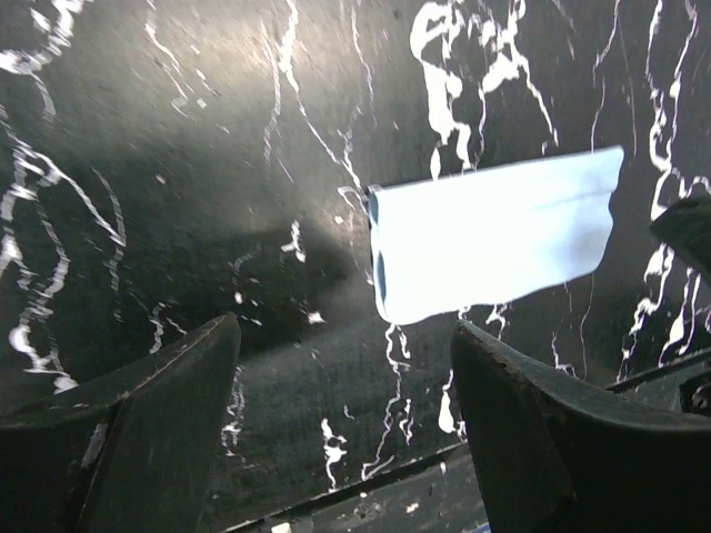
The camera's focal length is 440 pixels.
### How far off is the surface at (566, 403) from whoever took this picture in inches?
roughly 2.9 inches

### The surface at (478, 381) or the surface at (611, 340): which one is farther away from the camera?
the surface at (611, 340)

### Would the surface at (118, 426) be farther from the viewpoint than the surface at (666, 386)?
nope

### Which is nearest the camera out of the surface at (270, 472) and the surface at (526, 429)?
the surface at (526, 429)

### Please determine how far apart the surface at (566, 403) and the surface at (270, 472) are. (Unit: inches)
roughly 6.5 inches

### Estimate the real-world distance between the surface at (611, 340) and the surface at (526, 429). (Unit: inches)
roughly 8.7 inches

